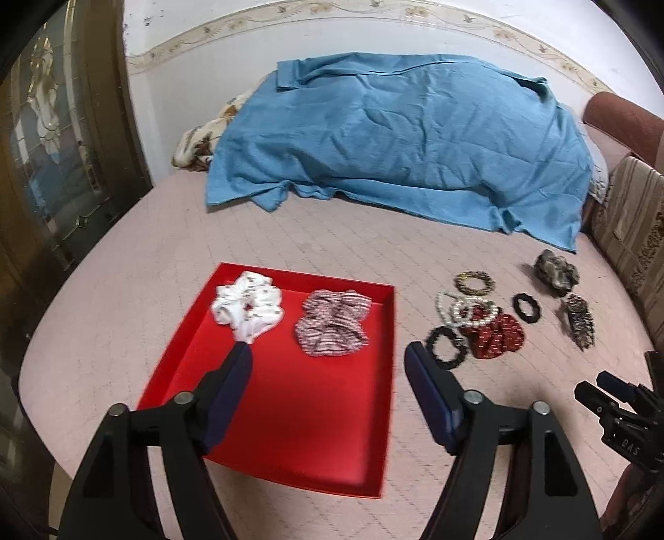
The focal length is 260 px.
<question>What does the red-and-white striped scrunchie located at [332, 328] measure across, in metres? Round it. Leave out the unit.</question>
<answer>0.07</answer>
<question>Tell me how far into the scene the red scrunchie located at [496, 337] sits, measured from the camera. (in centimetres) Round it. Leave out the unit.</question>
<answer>26</answer>
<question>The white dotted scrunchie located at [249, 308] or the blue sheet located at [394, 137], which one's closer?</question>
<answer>white dotted scrunchie</answer>
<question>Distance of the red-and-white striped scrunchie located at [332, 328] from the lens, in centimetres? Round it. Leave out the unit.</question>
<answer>27</answer>
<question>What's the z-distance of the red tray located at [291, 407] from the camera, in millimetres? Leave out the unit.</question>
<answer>224</answer>
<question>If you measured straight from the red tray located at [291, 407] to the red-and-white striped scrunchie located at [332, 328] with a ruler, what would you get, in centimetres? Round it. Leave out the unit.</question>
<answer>9</answer>
